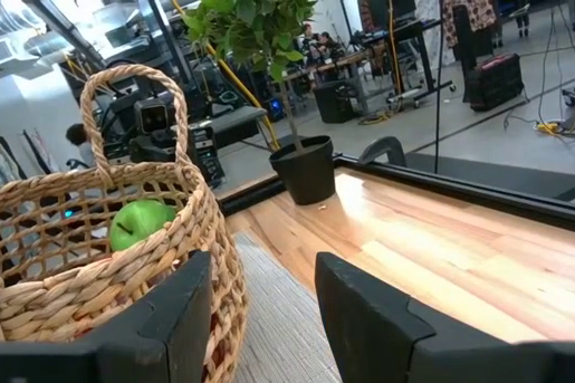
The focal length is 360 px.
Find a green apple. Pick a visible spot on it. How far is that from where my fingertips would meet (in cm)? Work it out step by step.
Where the fingertips would meet: pixel (270, 264), depth ≈ 10.9 cm
Green apple: pixel (143, 216), depth ≈ 38.8 cm
Forward = object depth − fingertip depth = 38.8 − 10.9 = 27.9 cm
Right of the fingertips ≈ -10.9 cm
Down from the fingertips ≈ -0.4 cm
Straight-line distance = √(forward² + right² + down²) = √(27.9² + (-10.9)² + (-0.4)²) = 30.0 cm
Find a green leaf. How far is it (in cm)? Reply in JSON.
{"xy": [242, 17], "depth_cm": 54.2}
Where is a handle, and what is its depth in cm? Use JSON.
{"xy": [106, 76], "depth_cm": 38.2}
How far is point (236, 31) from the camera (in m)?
0.586
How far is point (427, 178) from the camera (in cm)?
56.2
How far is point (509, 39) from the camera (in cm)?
431.4
